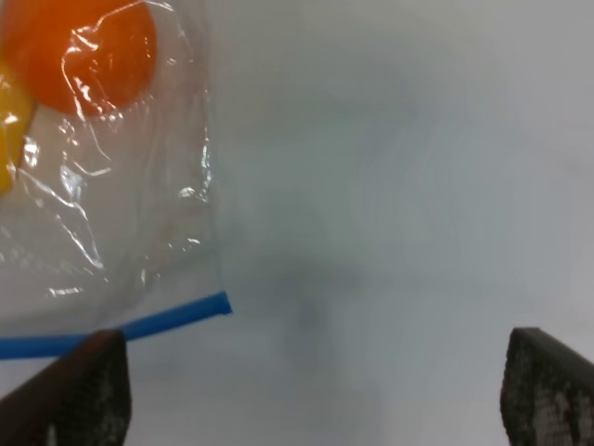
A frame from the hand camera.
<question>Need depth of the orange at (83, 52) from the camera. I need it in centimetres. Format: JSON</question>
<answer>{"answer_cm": 29.2}</answer>
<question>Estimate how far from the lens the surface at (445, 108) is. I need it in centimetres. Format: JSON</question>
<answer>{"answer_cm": 28.5}</answer>
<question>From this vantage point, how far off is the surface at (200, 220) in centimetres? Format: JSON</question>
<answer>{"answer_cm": 29.1}</answer>
